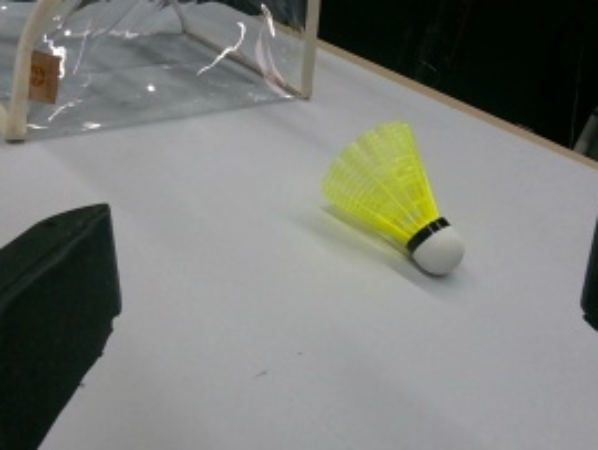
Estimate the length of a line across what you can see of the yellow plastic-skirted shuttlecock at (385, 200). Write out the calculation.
Actual span: about 7.1 cm
Opposite edges: (356, 138), (413, 258)
Span in the image = sqrt((413 - 356)^2 + (258 - 138)^2) = 133 px
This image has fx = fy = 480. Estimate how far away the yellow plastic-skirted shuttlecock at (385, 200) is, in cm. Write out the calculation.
Depth = focal length * actual span / span in the image = 480 * 7.1 / 133 = 25.6 cm
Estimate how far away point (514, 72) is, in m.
1.804
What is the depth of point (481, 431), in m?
0.182
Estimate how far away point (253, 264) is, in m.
0.238
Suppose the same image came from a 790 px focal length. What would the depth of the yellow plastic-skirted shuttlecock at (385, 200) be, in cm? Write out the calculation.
Depth = focal length * actual span / span in the image = 790 * 7.1 / 133 = 42.2 cm
